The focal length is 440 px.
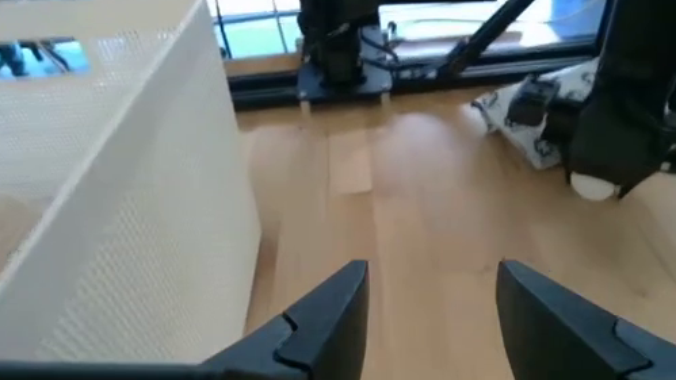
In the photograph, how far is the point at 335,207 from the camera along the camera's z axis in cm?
45.6

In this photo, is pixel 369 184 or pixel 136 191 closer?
pixel 136 191

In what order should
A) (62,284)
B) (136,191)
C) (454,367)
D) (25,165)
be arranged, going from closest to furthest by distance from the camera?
1. (62,284)
2. (136,191)
3. (454,367)
4. (25,165)

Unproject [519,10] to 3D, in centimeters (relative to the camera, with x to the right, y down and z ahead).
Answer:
(22.7, -22.5, 53.5)

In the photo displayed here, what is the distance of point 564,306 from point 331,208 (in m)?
0.38

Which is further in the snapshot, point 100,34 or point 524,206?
point 524,206

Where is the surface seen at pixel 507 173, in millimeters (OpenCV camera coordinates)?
(183, -18, 459)

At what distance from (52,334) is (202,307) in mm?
139

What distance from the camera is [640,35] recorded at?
293mm

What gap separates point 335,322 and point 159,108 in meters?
0.18

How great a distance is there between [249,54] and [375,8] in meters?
0.29

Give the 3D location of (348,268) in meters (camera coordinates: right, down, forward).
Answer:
(0.003, 0.018, 0.100)

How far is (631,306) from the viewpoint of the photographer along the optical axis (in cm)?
32.3

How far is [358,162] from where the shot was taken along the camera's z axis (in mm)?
506

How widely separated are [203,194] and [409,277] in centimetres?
18.9

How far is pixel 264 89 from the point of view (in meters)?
0.64

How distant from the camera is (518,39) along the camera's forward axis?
0.65 metres

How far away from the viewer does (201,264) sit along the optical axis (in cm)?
27.4

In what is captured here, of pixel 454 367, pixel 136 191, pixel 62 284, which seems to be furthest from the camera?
pixel 454 367

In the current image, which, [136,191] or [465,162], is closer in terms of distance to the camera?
[136,191]

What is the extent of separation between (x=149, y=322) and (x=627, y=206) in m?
0.42

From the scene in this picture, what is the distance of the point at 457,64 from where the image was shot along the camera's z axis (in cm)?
58.7

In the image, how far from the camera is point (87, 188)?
0.16m
